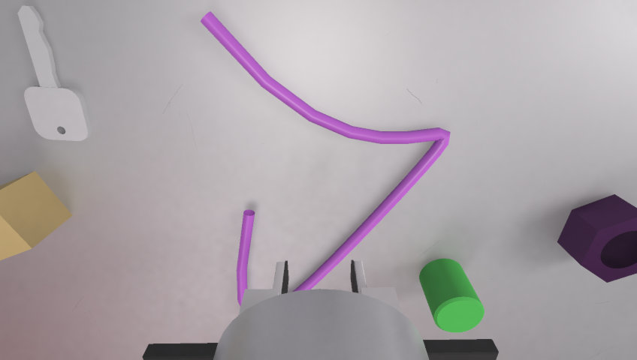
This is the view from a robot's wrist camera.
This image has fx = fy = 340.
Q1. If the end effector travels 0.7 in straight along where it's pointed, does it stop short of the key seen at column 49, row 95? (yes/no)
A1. yes

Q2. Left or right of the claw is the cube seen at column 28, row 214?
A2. left

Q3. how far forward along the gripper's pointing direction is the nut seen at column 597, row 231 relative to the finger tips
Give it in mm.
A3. 15 mm

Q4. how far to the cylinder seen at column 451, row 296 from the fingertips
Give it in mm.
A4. 73 mm

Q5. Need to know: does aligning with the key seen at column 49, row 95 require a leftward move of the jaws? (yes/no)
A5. yes

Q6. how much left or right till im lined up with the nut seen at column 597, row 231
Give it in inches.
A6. 5.5 in to the right

